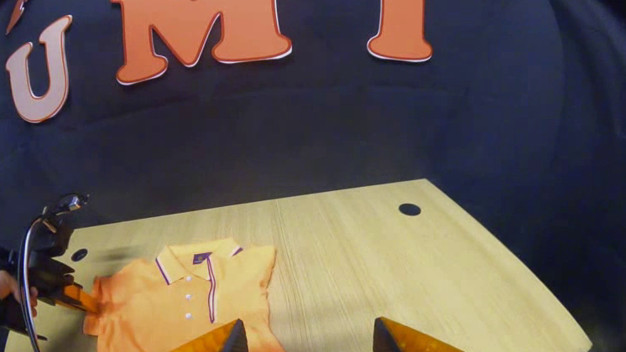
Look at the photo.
Depth reading at the spot at pixel [393, 328]? Round it. Tell me briefly. Answer: About 12 centimeters.
Distance of the spot at pixel [217, 212] from the lens? Round it. Tell me briefly. Answer: It's about 63 centimeters away.
Please report the distance between the lens and the spot at pixel [89, 225]. Round it. Tell me briefly. Answer: Around 57 centimeters.
How much distance separates the camera from the spot at pixel [196, 186]? Round it. Tell me briefly. Answer: Roughly 61 centimeters from the viewpoint.
Judge whether the spot at pixel [378, 59] lies more than 100 centimeters away from the camera. Answer: no
How far is the spot at pixel [205, 75] from the spot at pixel [89, 225]? Round it. Tell me briefly. Answer: I'd say 59 centimeters.
i need the depth for the spot at pixel [205, 75]
Round it. Tell me briefly. Answer: Looks like 46 centimeters.
